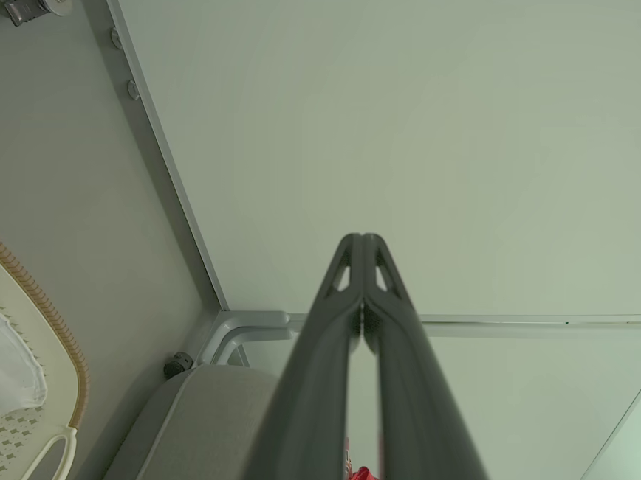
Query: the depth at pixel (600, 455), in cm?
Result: 115.8
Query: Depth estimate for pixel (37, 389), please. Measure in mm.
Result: 443
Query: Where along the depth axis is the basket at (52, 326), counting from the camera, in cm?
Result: 41.9
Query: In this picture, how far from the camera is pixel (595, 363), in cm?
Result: 88.8
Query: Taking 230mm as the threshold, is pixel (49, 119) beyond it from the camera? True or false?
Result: True.
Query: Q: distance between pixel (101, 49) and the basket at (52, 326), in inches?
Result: 19.9
